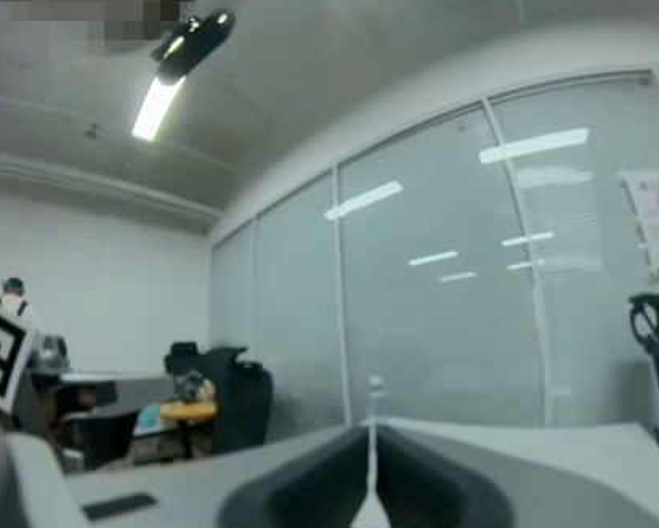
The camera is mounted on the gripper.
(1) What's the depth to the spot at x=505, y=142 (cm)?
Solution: About 101.7 cm.
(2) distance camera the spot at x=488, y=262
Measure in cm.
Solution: About 96.8 cm.
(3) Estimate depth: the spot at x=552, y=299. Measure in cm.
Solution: About 73.7 cm.
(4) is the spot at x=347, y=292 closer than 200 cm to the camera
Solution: Yes.
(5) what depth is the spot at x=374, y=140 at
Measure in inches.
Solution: About 62.9 in.
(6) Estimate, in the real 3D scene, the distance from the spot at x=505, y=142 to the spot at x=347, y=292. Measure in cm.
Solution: About 124.4 cm.
